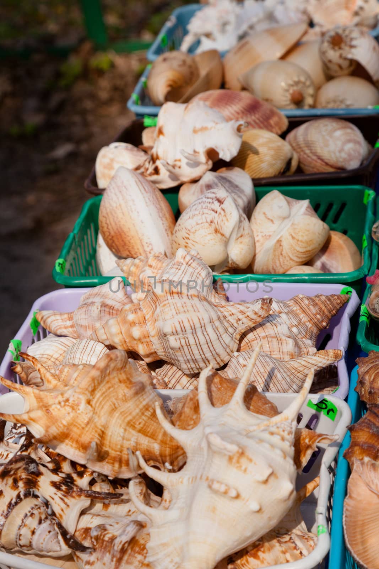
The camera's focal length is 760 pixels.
Looking through the camera, the seashell located at (182, 320) is about 56.8 cm away.
Taking its longest dimension, the seashell located at (182, 320) measures about 13.8 cm.
The distance from the camera to the sunlit shell located at (265, 155) is 77.5 cm.
The width across the seashell located at (182, 320) works out to 9.3 cm.
The breadth of the sunlit shell located at (265, 155) is about 6.1 cm.
